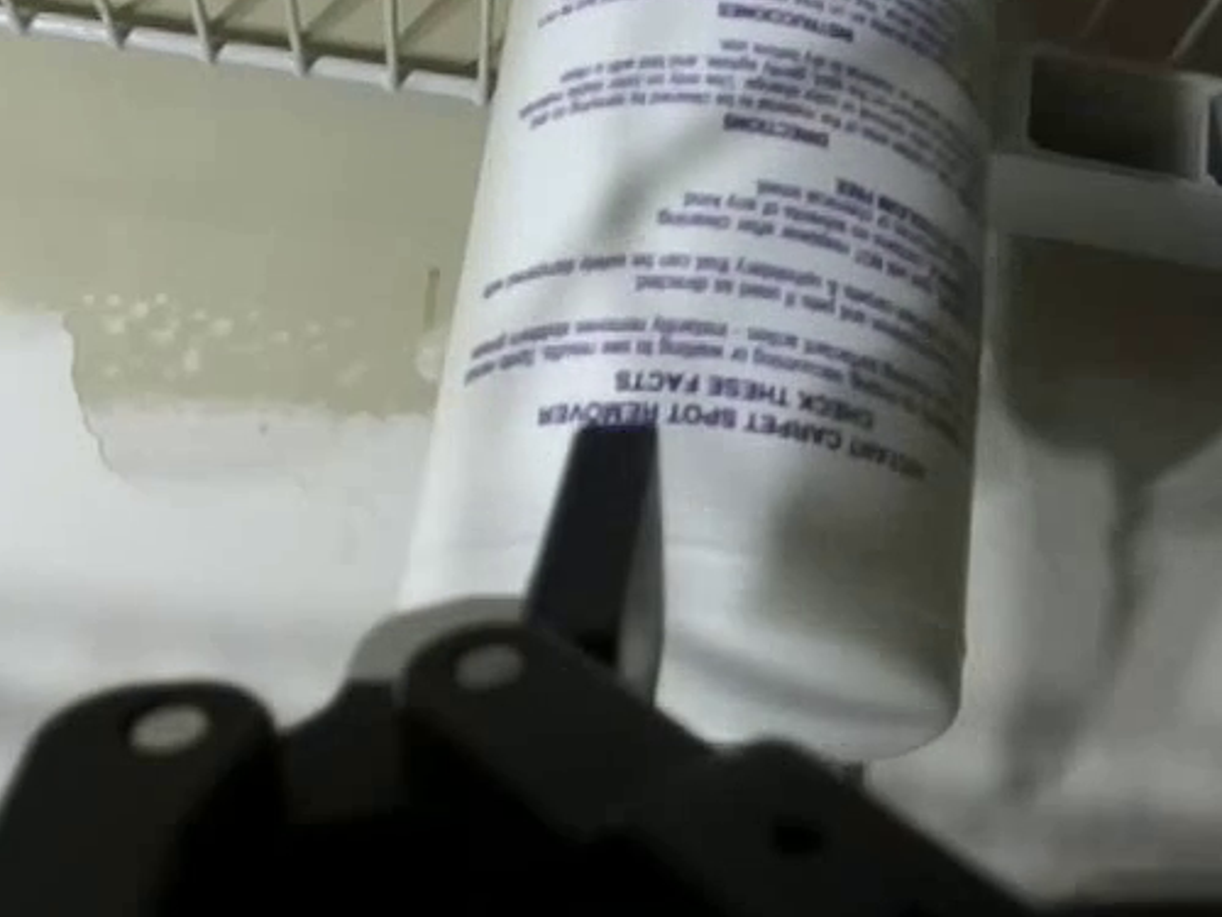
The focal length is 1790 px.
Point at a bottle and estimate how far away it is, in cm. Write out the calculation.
Location: (763, 59)
Edges: (502, 68), (985, 158)
Apparent size = sqrt((985 - 502)^2 + (158 - 68)^2) = 491 px
Actual size: about 7.6 cm
Distance from the camera = focal length * actual size / apparent size = 1790 * 7.6 / 491 = 27.7 cm
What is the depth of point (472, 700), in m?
0.113
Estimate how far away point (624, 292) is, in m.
0.243
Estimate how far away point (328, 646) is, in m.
0.475
